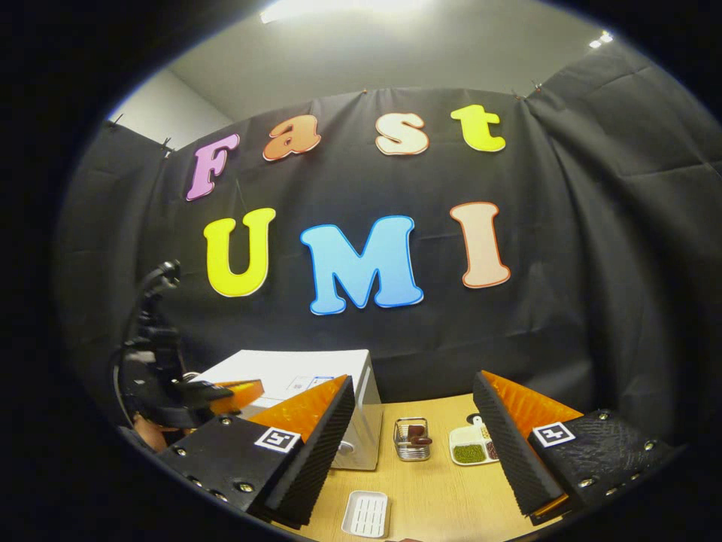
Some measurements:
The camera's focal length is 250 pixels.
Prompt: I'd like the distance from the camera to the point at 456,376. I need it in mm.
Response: 632 millimeters

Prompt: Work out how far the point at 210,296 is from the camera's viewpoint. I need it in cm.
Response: 74.7 centimeters

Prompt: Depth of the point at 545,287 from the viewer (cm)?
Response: 60.1 centimeters

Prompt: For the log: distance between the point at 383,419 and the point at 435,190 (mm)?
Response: 796 millimeters

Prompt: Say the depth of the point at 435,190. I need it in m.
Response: 0.693 meters

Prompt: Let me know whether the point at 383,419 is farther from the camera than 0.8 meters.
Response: no

